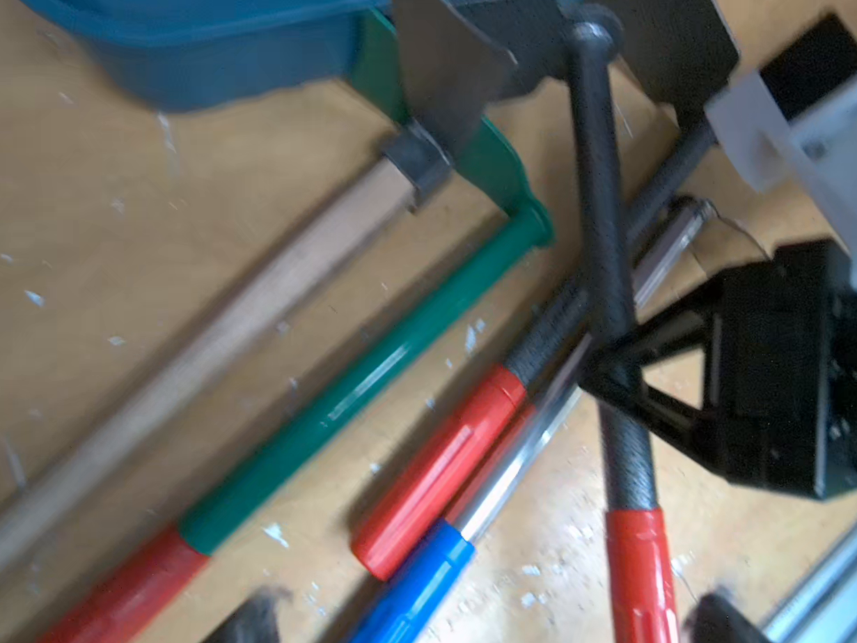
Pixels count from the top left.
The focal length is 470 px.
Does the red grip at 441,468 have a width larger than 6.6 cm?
No
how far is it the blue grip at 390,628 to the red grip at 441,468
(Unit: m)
~0.071 m
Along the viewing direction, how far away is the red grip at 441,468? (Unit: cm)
~23.2 cm
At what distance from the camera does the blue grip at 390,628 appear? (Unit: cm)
~21.5 cm
